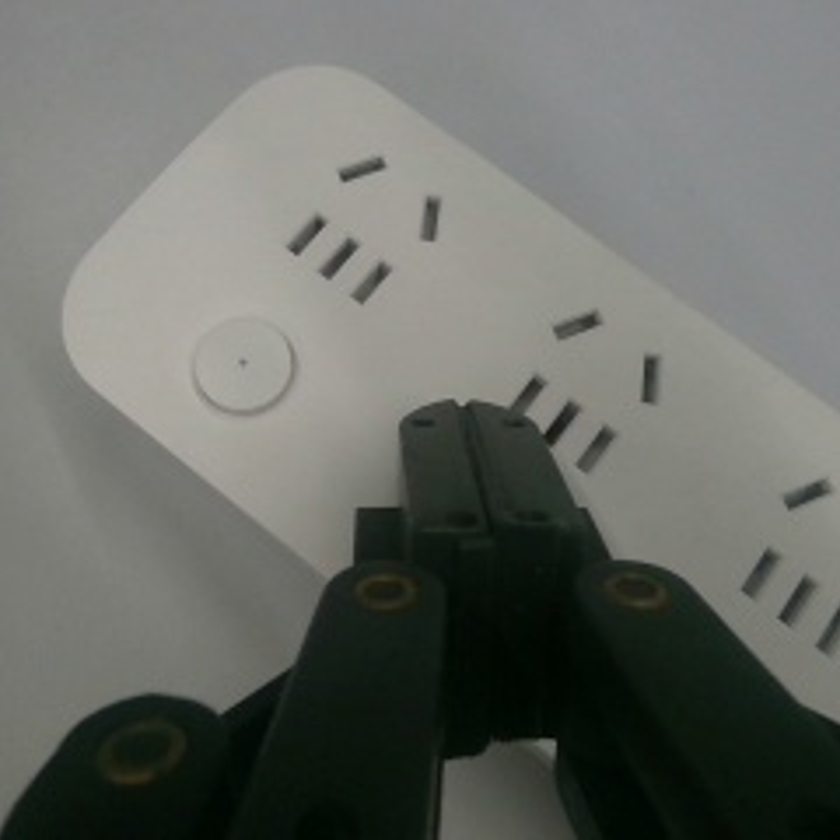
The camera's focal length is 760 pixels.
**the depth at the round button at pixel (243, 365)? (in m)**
0.112

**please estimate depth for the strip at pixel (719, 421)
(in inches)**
4.5

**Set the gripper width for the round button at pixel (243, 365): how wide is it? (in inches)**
0.6

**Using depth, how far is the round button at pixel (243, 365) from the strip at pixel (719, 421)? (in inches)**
2.8

